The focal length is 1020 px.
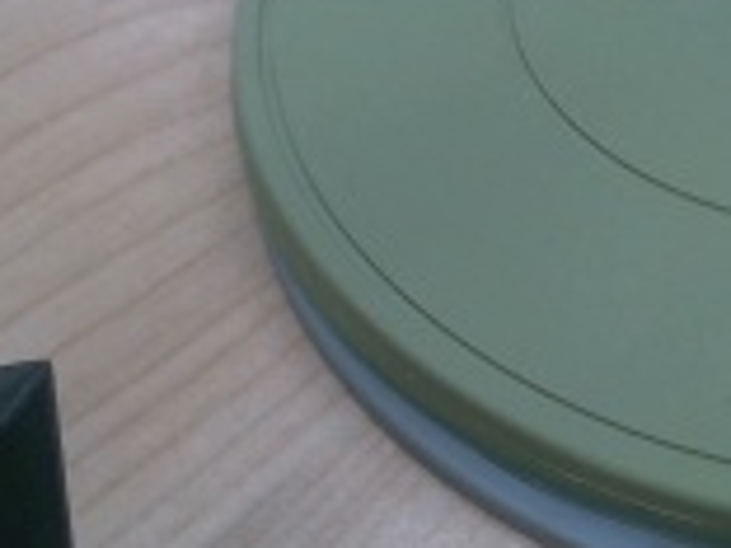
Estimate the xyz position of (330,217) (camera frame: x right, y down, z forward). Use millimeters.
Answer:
(-4, -7, 133)

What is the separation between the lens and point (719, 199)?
127 mm

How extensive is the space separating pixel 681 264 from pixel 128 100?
0.089 m

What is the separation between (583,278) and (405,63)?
0.043m

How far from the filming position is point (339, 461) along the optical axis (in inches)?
4.87

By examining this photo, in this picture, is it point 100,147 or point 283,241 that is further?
point 100,147

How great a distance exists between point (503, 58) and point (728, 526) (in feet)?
0.235

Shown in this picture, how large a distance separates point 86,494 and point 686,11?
106 millimetres

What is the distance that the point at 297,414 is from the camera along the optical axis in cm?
12.8

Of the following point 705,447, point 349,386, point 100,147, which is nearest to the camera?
point 705,447

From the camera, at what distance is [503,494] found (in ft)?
0.380

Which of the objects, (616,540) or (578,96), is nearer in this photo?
(616,540)

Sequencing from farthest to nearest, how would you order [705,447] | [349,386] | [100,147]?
[100,147] > [349,386] > [705,447]

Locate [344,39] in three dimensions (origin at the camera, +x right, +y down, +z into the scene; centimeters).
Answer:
(-0.3, -3.3, 14.9)

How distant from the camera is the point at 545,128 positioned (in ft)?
0.447

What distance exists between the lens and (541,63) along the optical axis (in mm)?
143

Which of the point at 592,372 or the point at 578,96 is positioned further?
the point at 578,96

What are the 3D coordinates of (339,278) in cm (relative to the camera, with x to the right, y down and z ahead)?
(-0.3, 0.1, 12.6)

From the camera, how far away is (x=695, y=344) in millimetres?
115

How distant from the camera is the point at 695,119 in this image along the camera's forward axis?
135 millimetres

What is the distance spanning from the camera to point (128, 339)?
13.6cm

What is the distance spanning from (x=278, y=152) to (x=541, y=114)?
0.117 ft

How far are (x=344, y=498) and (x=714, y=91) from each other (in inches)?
2.92
